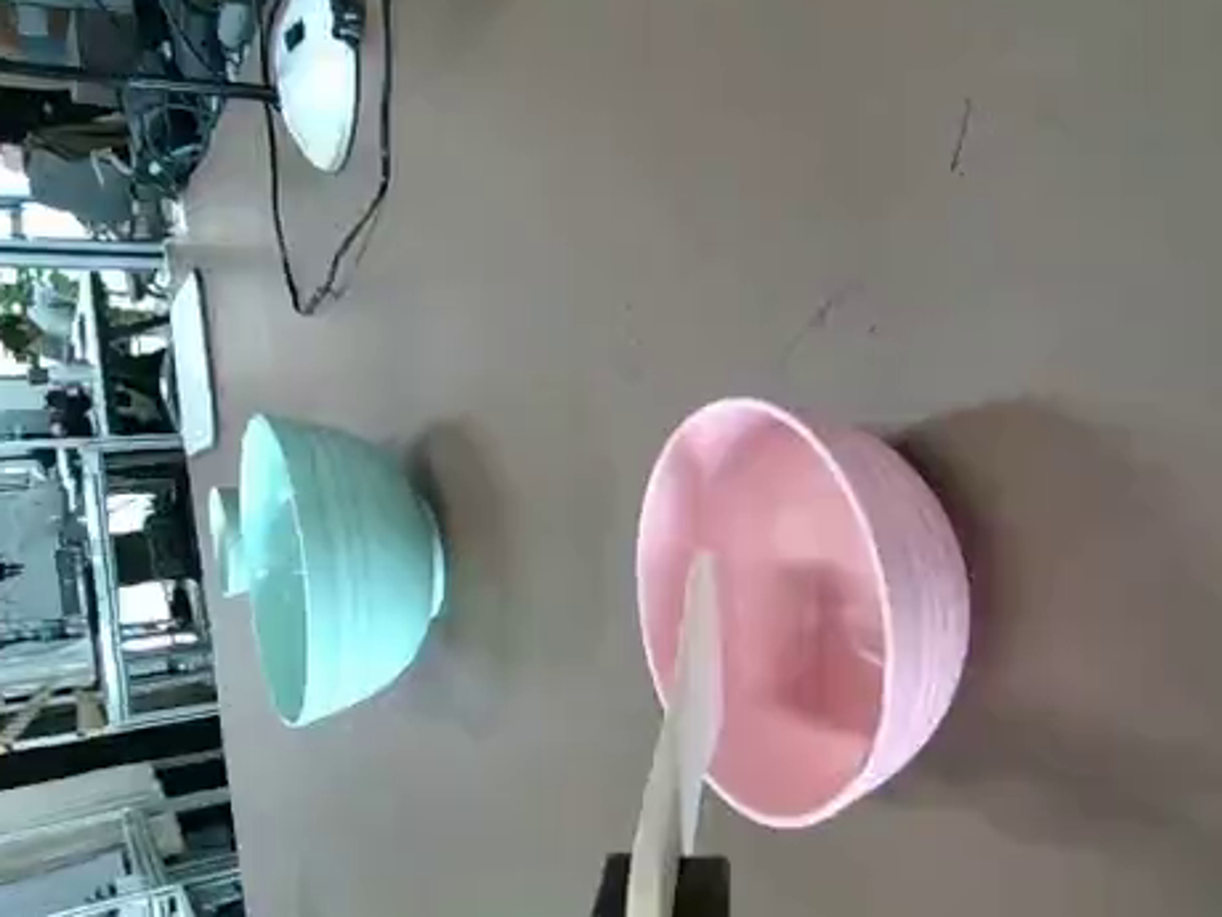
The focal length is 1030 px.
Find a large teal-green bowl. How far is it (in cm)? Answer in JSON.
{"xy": [341, 540], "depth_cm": 59.2}
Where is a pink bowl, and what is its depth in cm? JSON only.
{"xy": [843, 580], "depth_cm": 32.5}
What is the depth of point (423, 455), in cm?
68.4
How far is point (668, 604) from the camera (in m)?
0.34
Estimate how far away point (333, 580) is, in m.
0.58
